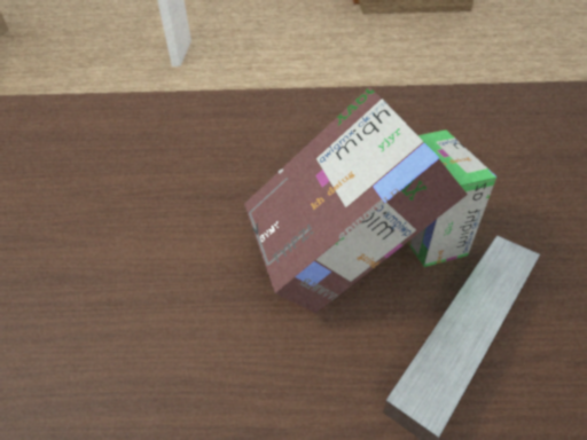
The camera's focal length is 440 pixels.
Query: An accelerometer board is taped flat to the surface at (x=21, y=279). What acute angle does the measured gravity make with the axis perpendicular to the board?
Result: 0 degrees
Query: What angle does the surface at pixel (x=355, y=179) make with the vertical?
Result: 50 degrees
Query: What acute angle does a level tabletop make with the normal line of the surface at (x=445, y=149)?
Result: 90 degrees
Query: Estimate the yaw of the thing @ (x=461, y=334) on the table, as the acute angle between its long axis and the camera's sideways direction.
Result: 51 degrees
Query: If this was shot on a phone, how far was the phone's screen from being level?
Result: 47 degrees
